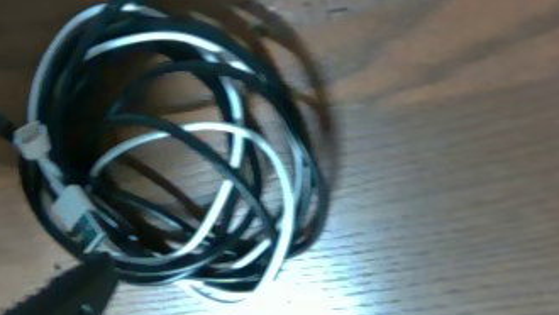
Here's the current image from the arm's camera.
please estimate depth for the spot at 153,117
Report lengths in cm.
21.8
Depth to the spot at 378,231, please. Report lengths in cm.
22.8
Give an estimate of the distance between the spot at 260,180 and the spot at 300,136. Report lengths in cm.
2.8
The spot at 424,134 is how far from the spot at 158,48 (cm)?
10.9
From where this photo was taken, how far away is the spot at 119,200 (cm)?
23.8
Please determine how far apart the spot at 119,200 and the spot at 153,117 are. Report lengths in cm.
4.5
